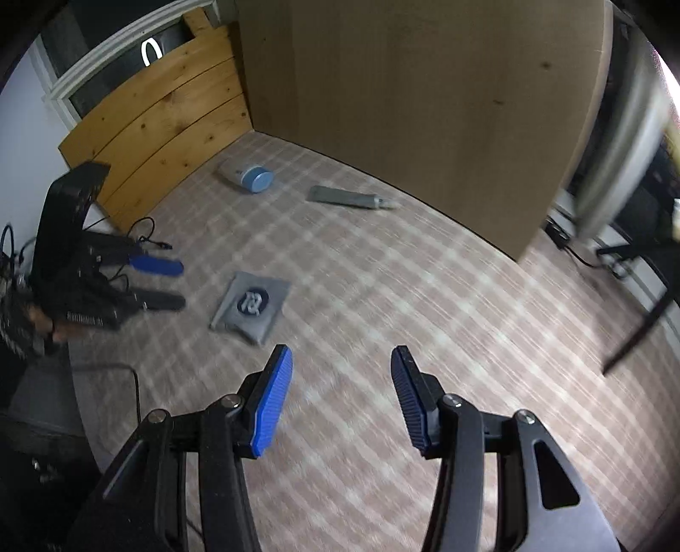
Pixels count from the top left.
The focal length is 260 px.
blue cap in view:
true
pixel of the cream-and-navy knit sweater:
no cream-and-navy knit sweater visible
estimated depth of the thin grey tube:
312 mm
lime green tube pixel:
no lime green tube in view
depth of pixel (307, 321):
254 mm
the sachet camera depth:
270 mm
